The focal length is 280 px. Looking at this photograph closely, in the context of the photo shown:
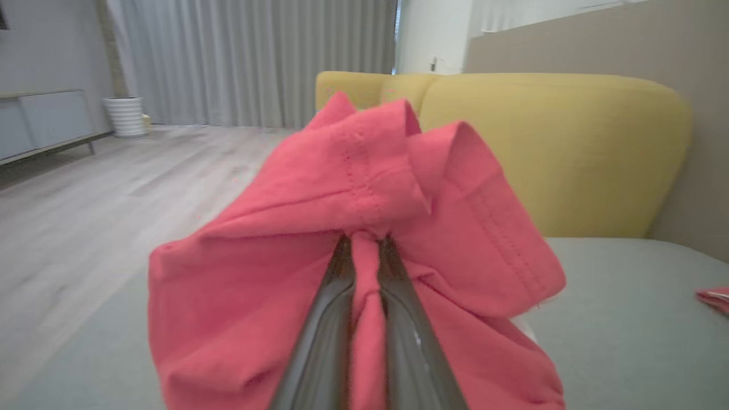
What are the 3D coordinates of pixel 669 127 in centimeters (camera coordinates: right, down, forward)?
(65.5, -19.4, 56.2)

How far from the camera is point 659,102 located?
548mm

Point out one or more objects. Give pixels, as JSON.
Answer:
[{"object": "garment", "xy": [365, 188]}]

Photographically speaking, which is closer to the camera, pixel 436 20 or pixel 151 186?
pixel 151 186

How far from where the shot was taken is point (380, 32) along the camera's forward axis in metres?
3.287

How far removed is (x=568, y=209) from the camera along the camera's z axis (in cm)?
64.4

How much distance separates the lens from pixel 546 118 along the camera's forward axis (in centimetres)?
67.6

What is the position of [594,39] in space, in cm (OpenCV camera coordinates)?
(74.5, -58.0, 86.1)

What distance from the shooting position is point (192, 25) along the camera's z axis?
300.1 cm

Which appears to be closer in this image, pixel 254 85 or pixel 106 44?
pixel 106 44

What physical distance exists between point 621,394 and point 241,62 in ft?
13.049

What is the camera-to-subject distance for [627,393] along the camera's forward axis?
0.246 meters

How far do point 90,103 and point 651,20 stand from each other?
3742mm

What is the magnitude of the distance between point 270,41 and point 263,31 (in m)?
0.124

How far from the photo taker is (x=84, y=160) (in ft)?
6.554

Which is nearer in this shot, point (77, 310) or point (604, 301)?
point (604, 301)

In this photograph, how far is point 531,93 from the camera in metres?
0.751

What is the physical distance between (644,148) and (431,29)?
2.143m
